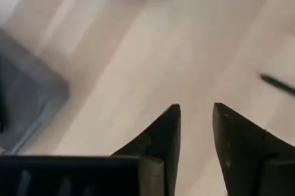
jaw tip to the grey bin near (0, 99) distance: 29.6 centimetres.
